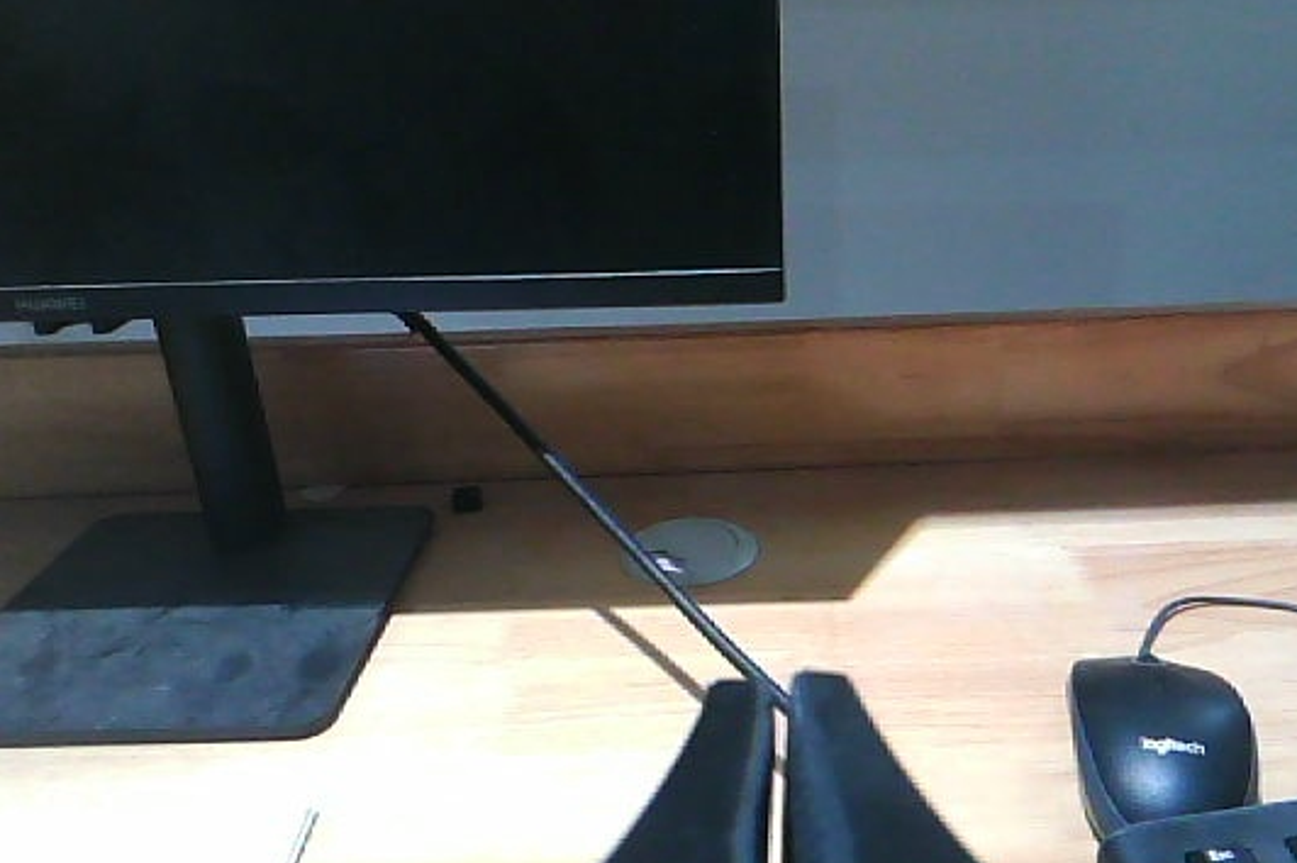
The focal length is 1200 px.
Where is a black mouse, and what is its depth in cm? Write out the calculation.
Pixel: (1161, 727)
Edges: (1075, 751), (1251, 726)
Apparent size = sqrt((1251 - 1075)^2 + (751 - 726)^2) = 178 px
Physical size: about 5.8 cm
Depth = focal length * physical size / apparent size = 1200 * 5.8 / 178 = 39.1 cm
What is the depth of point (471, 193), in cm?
42.6
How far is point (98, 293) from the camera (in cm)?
43.7
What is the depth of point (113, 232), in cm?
43.1
